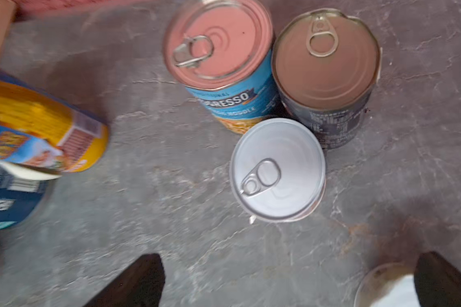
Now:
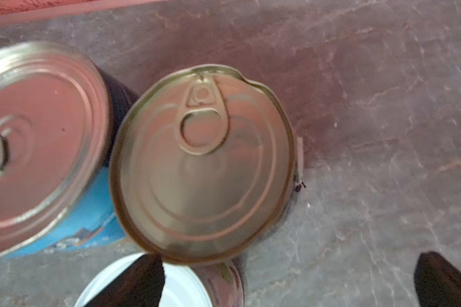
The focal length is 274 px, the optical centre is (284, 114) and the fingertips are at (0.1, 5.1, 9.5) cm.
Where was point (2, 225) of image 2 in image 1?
[213, 77]
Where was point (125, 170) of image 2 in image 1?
[278, 60]
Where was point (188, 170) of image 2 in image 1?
[315, 64]
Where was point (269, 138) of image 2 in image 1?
[364, 49]
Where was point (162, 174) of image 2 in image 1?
[299, 65]
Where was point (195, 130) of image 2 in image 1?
[317, 44]
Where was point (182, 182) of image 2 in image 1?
[311, 70]
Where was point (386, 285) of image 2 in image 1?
[430, 169]
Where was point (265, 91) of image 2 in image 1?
[360, 22]
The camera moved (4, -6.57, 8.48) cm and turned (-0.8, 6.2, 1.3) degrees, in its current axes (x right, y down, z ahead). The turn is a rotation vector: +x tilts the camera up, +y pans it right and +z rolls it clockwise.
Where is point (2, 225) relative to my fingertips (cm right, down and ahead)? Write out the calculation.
In image 1: (213, 77)
Lens distortion: small
With the camera's turn undone = (213, 77) rotated by (0.8, -6.2, -1.3) degrees = (179, 74)
Parallax in x = 179 - 2 = 177 px
Pixels from centre = 179 - 284 = -105 px
Depth = (focal length × move right - pixels from centre × move ahead) / parallax = (274 × 4 - (-105) × 8.48) / 177 = (1096 - (-890.4)) / 177 = 1986.4 / 177 = 11.2 cm
Right of the camera ≈ -11.5 cm
Down from the camera ≈ 4.2 cm
Offset = (right, down, depth) - fingertips = (-11.5, 4.2, 11.2) - (0.1, 5.1, 9.5) = (-11.6, -0.9, 1.7) cm
Between the fingers? no
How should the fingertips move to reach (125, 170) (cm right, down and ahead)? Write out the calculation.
In image 1: (278, 60)
Lens distortion: small
With the camera's turn undone = (278, 60) rotated by (0.8, -6.2, -1.3) degrees = (247, 56)
Parallax in x = 247 - 125 = 122 px
Pixels from centre = 247 - 284 = -37 px
Depth = (focal length × move right - pixels from centre × move ahead) / parallax = (274 × 4 - (-37) × 8.48) / 122 = (1096 - (-313.76)) / 122 = 1409.76 / 122 = 11.6 cm
Right of the camera ≈ -6.7 cm
Down from the camera ≈ 2.2 cm
Offset = (right, down, depth) - fingertips = (-6.7, 2.2, 11.6) - (0.1, 5.1, 9.5) = (-6.8, -2.9, 2.1) cm
Between the fingers? no
